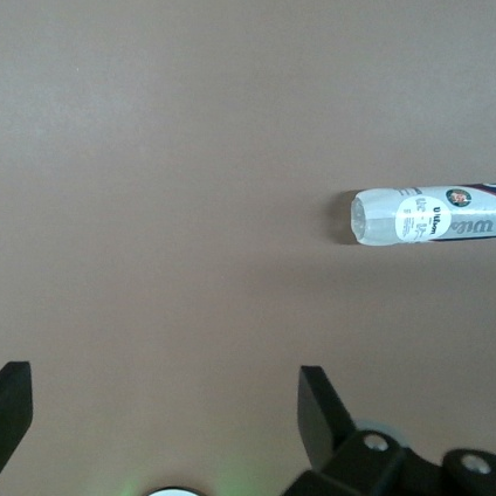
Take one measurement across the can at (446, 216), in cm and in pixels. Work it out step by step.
True size ~ 6.8 cm
Edge pixels: (445, 186), (447, 240)
Apparent size = sqrt((447 - 445)**2 + (240 - 186)**2) = 54 px
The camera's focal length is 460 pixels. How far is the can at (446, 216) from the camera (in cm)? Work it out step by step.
Depth = focal length * true size / apparent size = 460 * 6.8 / 54 = 57.9 cm
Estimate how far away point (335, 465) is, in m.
0.10
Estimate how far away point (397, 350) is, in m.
0.67
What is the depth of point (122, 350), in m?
0.67
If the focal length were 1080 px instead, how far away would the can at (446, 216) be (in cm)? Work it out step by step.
Depth = focal length * true size / apparent size = 1080 * 6.8 / 54 = 136.0 cm
